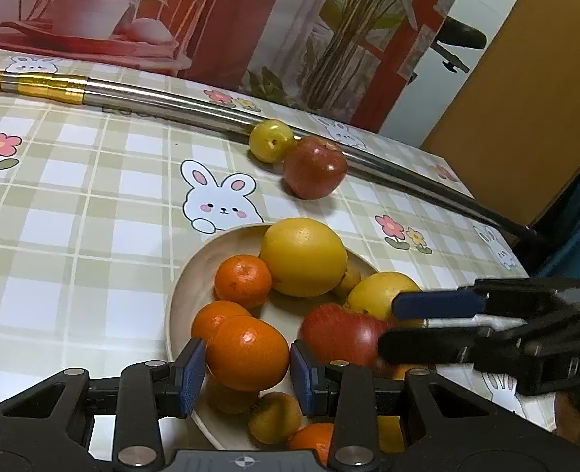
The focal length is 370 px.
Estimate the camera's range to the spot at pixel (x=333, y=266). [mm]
249 mm
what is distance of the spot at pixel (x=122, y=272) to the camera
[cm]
22.1 cm
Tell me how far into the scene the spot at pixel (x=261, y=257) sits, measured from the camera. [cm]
24.5 cm
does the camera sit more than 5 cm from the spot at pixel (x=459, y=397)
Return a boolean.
true
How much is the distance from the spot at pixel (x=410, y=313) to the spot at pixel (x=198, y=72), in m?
0.635 m
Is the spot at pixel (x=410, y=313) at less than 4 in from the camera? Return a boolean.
false
